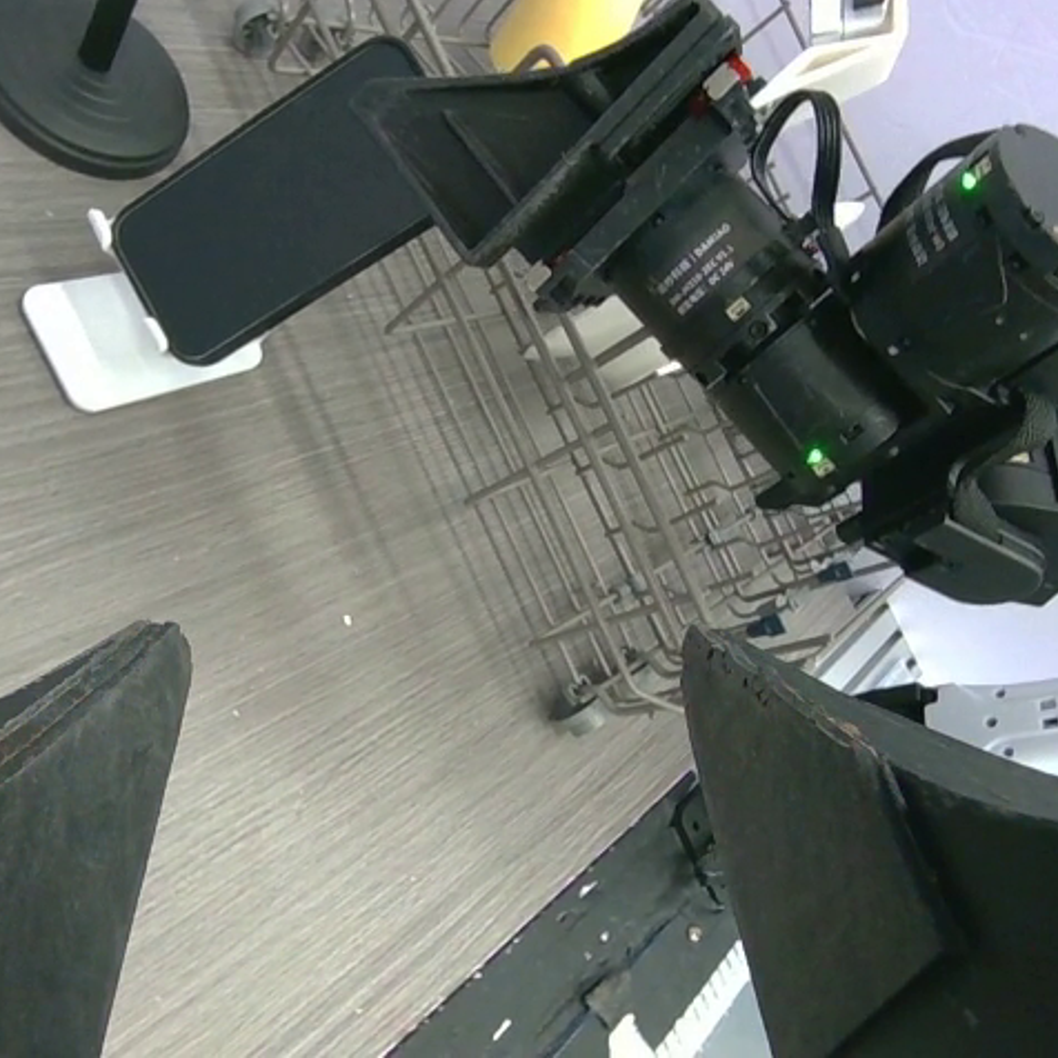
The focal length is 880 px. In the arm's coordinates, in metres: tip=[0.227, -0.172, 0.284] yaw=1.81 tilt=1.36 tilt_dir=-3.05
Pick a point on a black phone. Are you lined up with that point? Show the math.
Black phone: pixel (298, 201)
Going straight down, the gripper lands at: (39, 806)
Gap right in the picture ~ 0.029 m
Gap up in the picture ~ 0.232 m
Picture right, in the arm's axes = (cos(yaw), sin(yaw)) = (cos(1.81), sin(1.81)) = (-0.237, 0.972)
Picture up, in the arm's axes = (-sin(yaw), cos(yaw)) = (-0.972, -0.237)
Move = gap right * picture right + gap up * picture up = 0.029 * (-0.237, 0.972) + 0.232 * (-0.972, -0.237) = (-0.232, -0.027) m
Goal = tip + move = (0.227, -0.172) + (-0.232, -0.027) = (-0.005, -0.199) m
Distance to move = sqrt((-0.232)**2 + (-0.027)**2) = 0.234 m
Lined up (within 0.02 m)? 0.234 >= 0.02, so no
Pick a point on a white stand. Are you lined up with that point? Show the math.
White stand: pixel (96, 334)
Going straight down, the gripper lands at: (39, 806)
Gap right in the picture ~ -0.017 m (measured in the arm's xy plane; from this camera angle, the point appears right of the landing spot)
Gap up in the picture ~ 0.215 m
Picture right, in the arm's axes = (cos(yaw), sin(yaw)) = (cos(1.81), sin(1.81)) = (-0.237, 0.972)
Picture up, in the arm's axes = (-sin(yaw), cos(yaw)) = (-0.972, -0.237)
Move = gap right * picture right + gap up * picture up = -0.017 * (-0.237, 0.972) + 0.215 * (-0.972, -0.237) = (-0.205, -0.067) m
Goal = tip + move = (0.227, -0.172) + (-0.205, -0.067) = (0.022, -0.239) m
Distance to move = sqrt((-0.205)**2 + (-0.067)**2) = 0.216 m
Lined up (within 0.02 m)? 0.216 >= 0.02, so no
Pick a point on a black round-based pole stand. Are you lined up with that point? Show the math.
Black round-based pole stand: pixel (72, 74)
Going straight down, the gripper lands at: (39, 806)
Gap right in the picture ~ -0.058 m (measured in the arm's xy plane; from this camera angle, the point appears right of the landing spot)
Gap up in the picture ~ 0.351 m
Picture right, in the arm's axes = (cos(yaw), sin(yaw)) = (cos(1.81), sin(1.81)) = (-0.237, 0.972)
Picture up, in the arm's axes = (-sin(yaw), cos(yaw)) = (-0.972, -0.237)
Move = gap right * picture right + gap up * picture up = -0.058 * (-0.237, 0.972) + 0.351 * (-0.972, -0.237) = (-0.327, -0.140) m
Goal = tip + move = (0.227, -0.172) + (-0.327, -0.140) = (-0.100, -0.312) m
Distance to move = sqrt((-0.327)**2 + (-0.140)**2) = 0.356 m
Lined up (within 0.02 m)? 0.356 >= 0.02, so no
